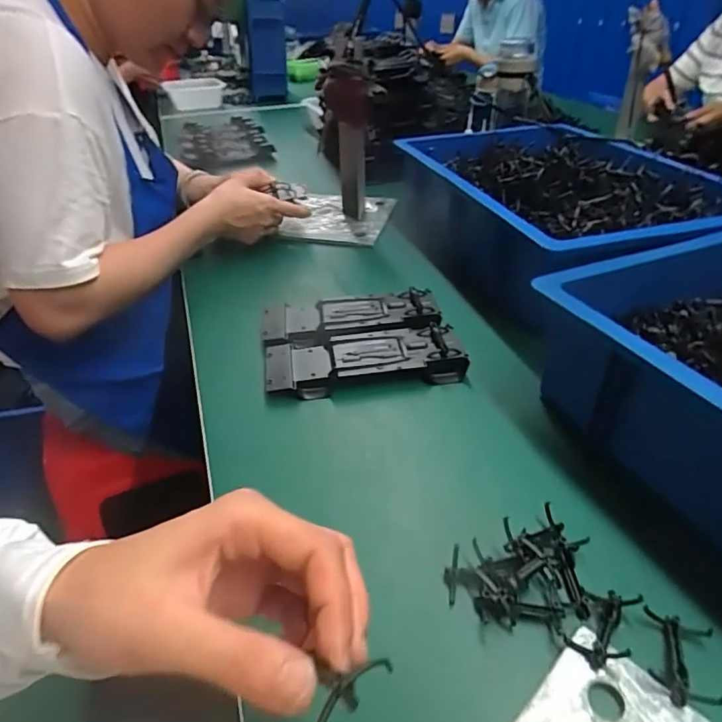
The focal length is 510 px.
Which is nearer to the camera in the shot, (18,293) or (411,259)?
(18,293)

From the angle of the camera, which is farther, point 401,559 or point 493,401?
point 493,401

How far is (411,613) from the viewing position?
0.312 m

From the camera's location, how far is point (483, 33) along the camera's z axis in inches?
93.47

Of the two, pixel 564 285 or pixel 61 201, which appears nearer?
pixel 564 285

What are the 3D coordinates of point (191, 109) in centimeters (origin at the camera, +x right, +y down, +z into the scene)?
(-61.8, -91.4, 184.3)

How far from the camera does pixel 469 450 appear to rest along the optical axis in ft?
1.411

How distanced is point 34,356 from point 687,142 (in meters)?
1.067

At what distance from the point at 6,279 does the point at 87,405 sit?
0.777ft

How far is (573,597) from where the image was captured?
0.313 metres

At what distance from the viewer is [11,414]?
3.845ft

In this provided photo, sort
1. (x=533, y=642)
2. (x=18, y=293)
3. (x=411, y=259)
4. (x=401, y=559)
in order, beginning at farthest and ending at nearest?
(x=411, y=259)
(x=18, y=293)
(x=401, y=559)
(x=533, y=642)

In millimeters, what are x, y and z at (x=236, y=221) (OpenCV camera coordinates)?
(-170, -190, 692)

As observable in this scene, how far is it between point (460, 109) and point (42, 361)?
46.45 inches

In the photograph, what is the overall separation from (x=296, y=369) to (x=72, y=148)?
32.5 cm

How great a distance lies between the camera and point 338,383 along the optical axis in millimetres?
479

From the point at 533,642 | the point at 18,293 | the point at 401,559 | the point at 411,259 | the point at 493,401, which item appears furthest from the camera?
the point at 411,259

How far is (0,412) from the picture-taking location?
1.171 metres

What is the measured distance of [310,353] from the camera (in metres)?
0.517

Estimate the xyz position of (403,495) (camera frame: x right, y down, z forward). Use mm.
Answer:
(32, 103, 391)

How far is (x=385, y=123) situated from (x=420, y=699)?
954 mm

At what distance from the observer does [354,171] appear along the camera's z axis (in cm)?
81.3

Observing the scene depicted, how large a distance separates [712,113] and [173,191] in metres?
1.132
